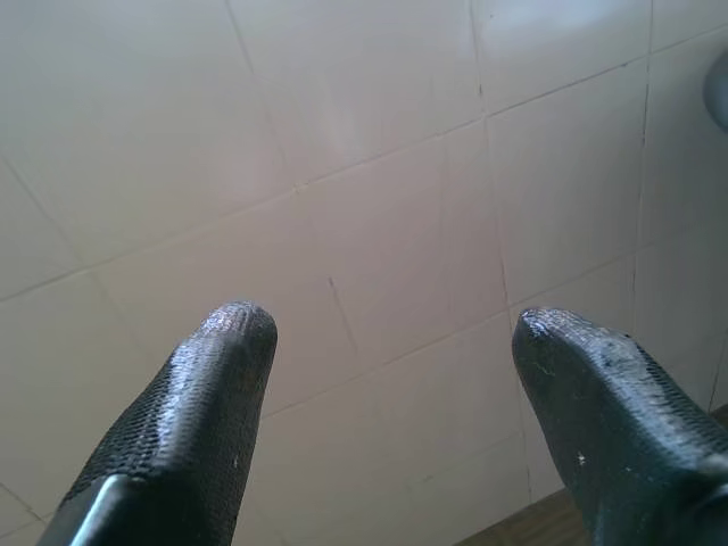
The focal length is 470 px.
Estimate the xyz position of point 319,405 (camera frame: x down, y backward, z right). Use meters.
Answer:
(0.160, -0.554, -0.059)

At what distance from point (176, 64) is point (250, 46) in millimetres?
56

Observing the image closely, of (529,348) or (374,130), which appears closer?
(529,348)

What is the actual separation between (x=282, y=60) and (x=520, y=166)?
0.26 metres

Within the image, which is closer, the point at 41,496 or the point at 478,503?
the point at 41,496

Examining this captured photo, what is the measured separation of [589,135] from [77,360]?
55.9 centimetres

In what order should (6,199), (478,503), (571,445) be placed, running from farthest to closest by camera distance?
(478,503) → (6,199) → (571,445)

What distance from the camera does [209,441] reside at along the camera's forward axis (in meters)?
0.06

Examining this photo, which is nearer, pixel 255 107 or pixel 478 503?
pixel 255 107

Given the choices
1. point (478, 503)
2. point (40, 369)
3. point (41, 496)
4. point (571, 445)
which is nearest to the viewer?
point (571, 445)

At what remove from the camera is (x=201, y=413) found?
0.206 ft

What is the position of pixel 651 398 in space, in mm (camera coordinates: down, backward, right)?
(17, -62, 38)

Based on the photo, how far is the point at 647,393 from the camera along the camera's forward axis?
0.06 metres

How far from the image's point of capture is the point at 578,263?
1.868 ft

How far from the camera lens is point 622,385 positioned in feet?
0.21

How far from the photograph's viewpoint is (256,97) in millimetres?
368

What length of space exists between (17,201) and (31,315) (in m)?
0.11

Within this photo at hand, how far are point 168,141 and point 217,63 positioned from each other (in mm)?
72

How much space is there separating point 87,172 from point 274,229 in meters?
0.16

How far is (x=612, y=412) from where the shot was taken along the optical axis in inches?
2.56

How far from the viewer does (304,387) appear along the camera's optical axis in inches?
20.99

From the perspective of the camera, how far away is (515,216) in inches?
19.89

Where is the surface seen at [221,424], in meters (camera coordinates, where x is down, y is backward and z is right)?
(0.022, -0.066, -0.021)
